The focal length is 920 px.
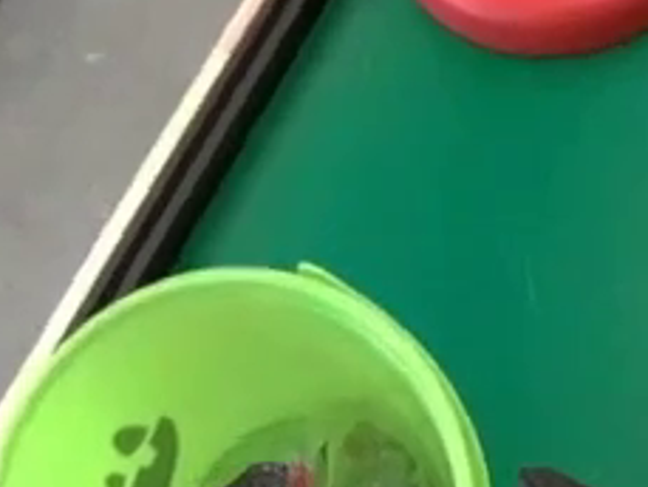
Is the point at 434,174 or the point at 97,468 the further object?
the point at 434,174

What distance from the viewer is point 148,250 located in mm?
406

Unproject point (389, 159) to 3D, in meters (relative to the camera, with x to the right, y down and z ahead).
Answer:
(0.029, -0.036, 0.414)

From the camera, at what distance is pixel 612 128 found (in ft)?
1.29

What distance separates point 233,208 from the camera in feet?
1.39

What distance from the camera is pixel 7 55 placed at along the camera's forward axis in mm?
1619

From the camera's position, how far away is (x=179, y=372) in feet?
1.05

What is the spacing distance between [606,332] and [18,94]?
1398 millimetres

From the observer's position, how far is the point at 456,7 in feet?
1.35

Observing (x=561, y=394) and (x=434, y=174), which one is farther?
(x=434, y=174)

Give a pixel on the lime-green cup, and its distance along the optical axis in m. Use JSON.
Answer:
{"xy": [66, 465], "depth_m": 0.299}

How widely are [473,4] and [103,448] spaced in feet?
0.79

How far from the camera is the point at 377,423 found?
344 millimetres

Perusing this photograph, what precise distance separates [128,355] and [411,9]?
22.9cm

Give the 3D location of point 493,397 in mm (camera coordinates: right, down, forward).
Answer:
(67, 62, 361)

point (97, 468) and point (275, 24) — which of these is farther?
point (275, 24)

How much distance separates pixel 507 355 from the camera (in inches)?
14.44

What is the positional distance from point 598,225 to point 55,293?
1.16 metres
